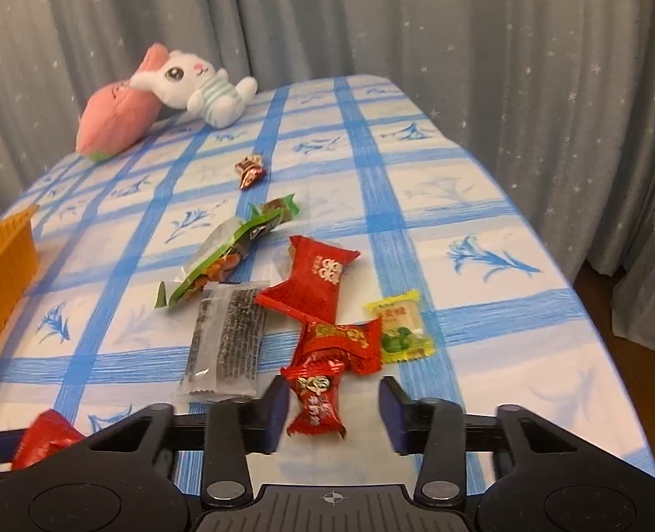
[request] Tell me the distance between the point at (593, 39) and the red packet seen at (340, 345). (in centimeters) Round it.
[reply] 100 centimeters
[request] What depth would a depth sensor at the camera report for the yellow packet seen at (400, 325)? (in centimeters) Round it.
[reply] The yellow packet seen at (400, 325) sits about 19 centimeters away.
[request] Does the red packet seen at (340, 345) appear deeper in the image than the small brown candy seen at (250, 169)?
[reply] No.
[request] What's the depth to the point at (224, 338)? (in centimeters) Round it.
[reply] Roughly 19 centimeters from the viewpoint.
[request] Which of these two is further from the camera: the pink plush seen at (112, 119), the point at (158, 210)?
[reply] The more distant is the pink plush seen at (112, 119).
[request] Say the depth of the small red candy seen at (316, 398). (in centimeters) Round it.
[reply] Close to 16 centimeters.
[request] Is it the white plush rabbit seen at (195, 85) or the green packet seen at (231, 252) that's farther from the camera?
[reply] That would be the white plush rabbit.
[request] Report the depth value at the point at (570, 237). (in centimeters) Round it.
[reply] I'd estimate 99 centimeters.
